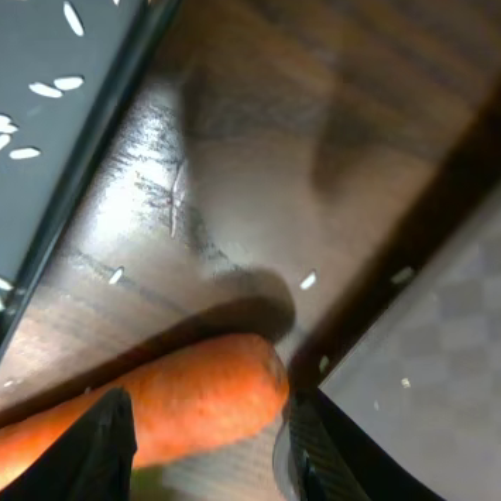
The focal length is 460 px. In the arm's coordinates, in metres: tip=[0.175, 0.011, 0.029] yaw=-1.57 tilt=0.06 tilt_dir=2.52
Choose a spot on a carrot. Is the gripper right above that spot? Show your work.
Carrot: pixel (209, 394)
Going straight down, the gripper lands at: (213, 294)
Gap right in the image ≈ 0.000 m
Gap up in the image ≈ -0.016 m
Image right, in the arm's axes = (cos(yaw), sin(yaw)) = (cos(-1.57), sin(-1.57)) = (0.001, -1.000)
Image up, in the arm's axes = (-sin(yaw), cos(yaw)) = (1.000, 0.001)
Move = gap right * image right + gap up * image up = 0.000 * (0.001, -1.000) + (-0.016) * (1.000, 0.001) = (-0.016, 0.000) m
New position = tip + move = (0.175, 0.011) + (-0.016, 0.000) = (0.159, 0.011) m
Distance to move = sqrt((-0.016)^2 + 0.000^2) = 0.016 m
Lined up (within 0.02 m)? 0.016 < 0.02, so yes
